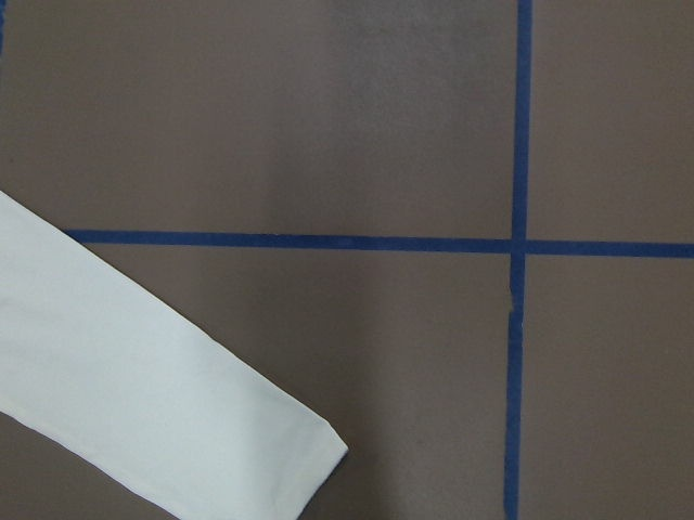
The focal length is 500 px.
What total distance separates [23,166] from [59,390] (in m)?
0.164

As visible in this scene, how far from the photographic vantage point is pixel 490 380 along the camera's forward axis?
0.344m

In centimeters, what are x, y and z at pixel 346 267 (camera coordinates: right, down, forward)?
(-0.1, 0.6, 35.0)

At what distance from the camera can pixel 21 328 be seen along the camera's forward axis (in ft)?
1.177

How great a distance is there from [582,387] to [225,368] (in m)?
0.246

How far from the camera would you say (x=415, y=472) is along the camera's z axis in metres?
0.346

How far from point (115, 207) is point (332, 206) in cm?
15.6

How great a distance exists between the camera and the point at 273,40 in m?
0.353

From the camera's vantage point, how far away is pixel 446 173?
34.6 cm

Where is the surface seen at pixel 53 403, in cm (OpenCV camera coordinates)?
(-21.1, 10.4, 35.8)

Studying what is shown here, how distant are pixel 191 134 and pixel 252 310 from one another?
0.132 metres

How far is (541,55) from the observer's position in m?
0.343

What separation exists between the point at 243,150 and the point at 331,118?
66 millimetres

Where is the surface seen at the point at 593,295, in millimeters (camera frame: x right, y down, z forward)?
(167, 25, 341)

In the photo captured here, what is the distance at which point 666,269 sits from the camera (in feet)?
1.106

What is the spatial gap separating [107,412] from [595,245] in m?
0.359

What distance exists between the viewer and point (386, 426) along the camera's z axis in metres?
0.348

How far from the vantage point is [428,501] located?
34.4 centimetres
